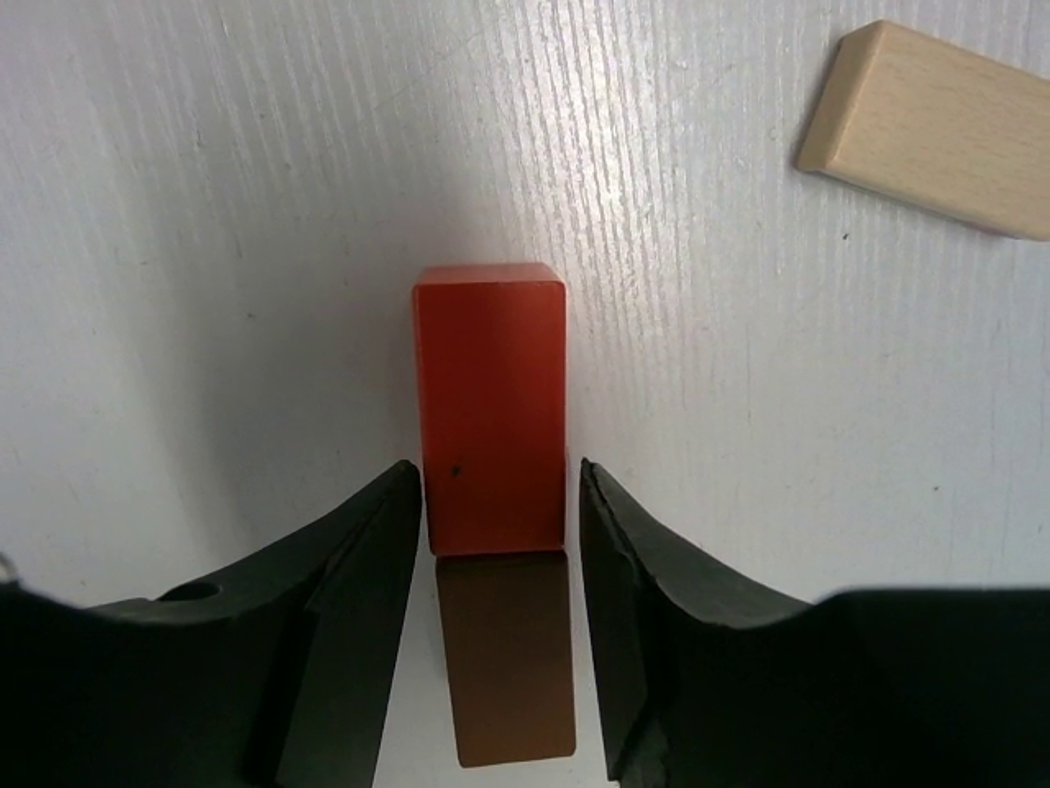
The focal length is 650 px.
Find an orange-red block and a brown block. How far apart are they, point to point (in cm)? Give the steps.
Orange-red block: pixel (489, 320), depth ≈ 12.6 cm
Brown block: pixel (504, 603), depth ≈ 14.5 cm
Offset in the image plane ≈ 6.1 cm
Depth offset = 14.5 - 12.6 = 1.9 cm
Total distance = sqrt(offset in the image plane^2 + depth offset^2) = sqrt(6.1^2 + 1.9^2) = 6.4 cm
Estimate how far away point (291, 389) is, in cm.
15.6
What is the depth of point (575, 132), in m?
0.142
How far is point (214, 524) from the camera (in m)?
0.165
